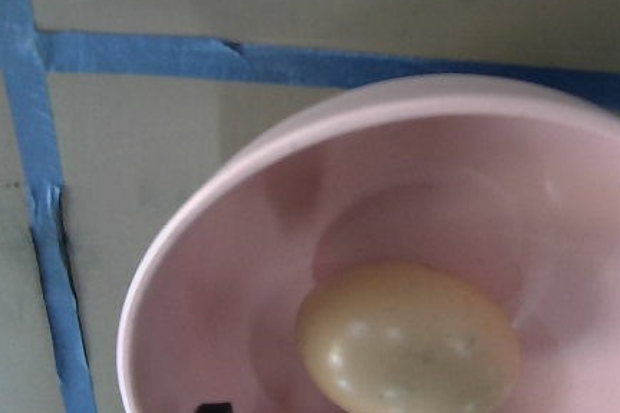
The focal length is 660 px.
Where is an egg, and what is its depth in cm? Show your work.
Location: (408, 347)
Endpoints: (298, 311), (514, 383)
Apparent span = √((514 − 298)² + (383 − 311)²) = 228 px
Real span ≈ 5.7 cm
Depth = focal length × real span / apparent span = 660 × 5.7 / 228 = 16.5 cm
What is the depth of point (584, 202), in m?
0.158
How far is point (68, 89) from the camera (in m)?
0.161
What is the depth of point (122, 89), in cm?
16.1
